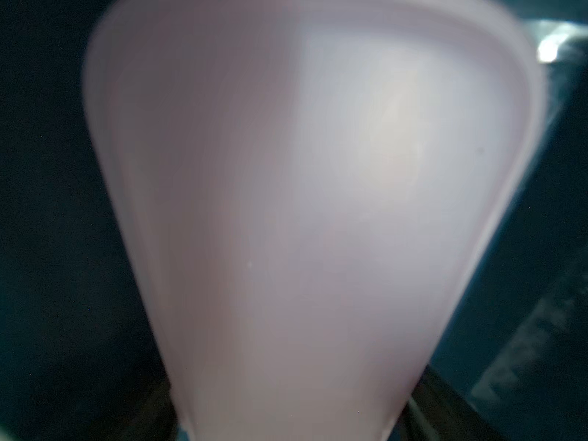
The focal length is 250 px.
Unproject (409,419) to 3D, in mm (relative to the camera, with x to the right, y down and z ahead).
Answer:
(33, 53, 70)

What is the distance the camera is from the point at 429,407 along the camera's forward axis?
67mm

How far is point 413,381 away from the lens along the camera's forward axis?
0.076 meters

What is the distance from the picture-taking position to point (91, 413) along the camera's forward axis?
6.5 cm

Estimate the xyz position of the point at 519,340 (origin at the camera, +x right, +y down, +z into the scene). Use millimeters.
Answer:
(85, 42, 93)

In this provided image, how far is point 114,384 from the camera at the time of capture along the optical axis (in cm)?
8.8

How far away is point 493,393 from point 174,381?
0.420 ft

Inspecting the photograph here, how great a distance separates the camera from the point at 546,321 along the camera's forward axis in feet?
0.282

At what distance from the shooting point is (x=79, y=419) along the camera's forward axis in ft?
0.210

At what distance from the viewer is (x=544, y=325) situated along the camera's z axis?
0.087 meters

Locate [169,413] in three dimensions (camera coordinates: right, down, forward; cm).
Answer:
(-3.7, 5.4, 7.3)

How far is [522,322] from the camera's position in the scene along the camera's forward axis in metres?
0.089

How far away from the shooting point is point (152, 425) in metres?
0.068
